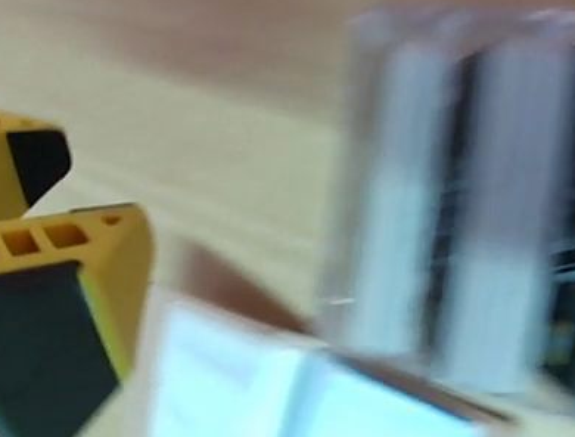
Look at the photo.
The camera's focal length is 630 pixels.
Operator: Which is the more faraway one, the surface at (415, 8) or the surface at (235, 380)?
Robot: surface at (235, 380)
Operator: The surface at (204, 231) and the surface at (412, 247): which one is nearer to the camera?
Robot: surface at (412, 247)
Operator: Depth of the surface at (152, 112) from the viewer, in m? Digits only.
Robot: 0.284
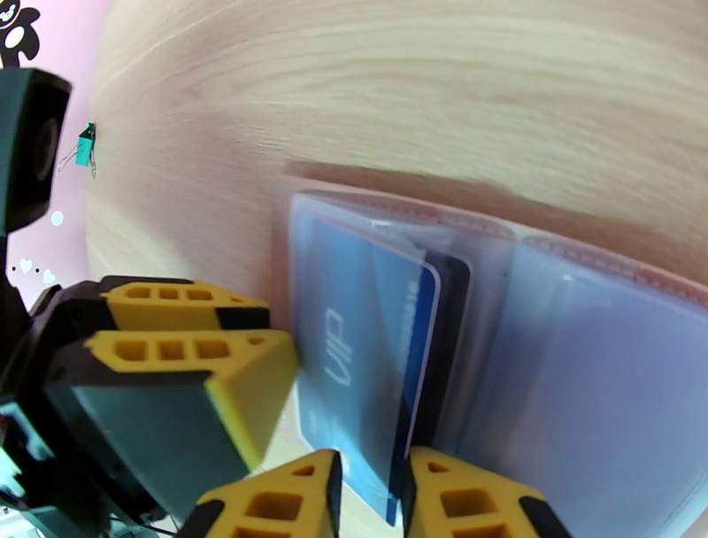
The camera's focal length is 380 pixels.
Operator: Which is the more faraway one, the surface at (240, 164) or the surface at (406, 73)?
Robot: surface at (240, 164)
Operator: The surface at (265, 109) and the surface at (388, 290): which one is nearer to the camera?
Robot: surface at (388, 290)
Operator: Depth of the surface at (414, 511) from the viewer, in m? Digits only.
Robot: 0.066
